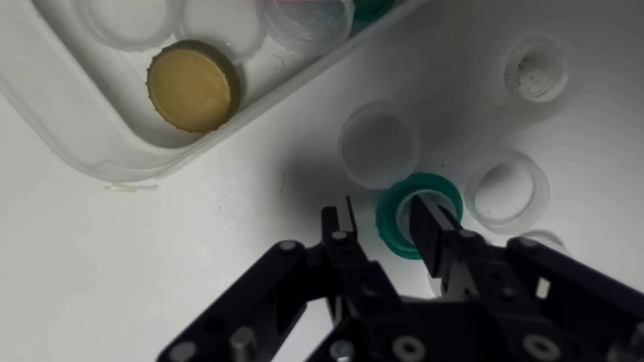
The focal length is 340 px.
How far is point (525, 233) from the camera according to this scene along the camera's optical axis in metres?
0.19

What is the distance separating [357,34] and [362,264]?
0.11 metres

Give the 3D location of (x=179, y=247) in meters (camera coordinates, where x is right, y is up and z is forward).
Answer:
(-0.072, -0.035, 0.180)

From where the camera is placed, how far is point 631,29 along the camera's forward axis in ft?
0.56

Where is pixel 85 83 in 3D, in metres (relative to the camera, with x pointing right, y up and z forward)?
(-0.106, 0.045, 0.158)

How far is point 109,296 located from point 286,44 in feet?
0.52

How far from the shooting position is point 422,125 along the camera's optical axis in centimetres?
17.5

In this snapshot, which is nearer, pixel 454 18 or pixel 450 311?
pixel 450 311

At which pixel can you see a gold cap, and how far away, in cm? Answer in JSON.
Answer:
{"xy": [188, 85], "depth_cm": 14.6}

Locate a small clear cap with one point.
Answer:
[536, 71]

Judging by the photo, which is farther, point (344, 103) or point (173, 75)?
point (344, 103)

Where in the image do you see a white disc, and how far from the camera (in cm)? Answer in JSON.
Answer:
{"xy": [379, 146], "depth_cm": 17.6}

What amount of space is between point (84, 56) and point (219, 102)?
0.07 metres

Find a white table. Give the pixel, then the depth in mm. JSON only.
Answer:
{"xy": [150, 281], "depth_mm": 183}

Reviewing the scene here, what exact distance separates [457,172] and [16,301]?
0.789 feet

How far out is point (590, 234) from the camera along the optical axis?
0.634 feet

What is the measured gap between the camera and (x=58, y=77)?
0.15 metres

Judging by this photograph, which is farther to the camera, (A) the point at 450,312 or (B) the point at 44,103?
(B) the point at 44,103

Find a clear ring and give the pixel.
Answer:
(540, 191)

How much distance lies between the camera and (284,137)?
0.563 feet

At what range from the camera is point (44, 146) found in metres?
0.17

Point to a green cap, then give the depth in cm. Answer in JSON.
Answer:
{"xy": [394, 211], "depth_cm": 17.4}

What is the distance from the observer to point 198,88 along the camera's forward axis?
14.7 cm
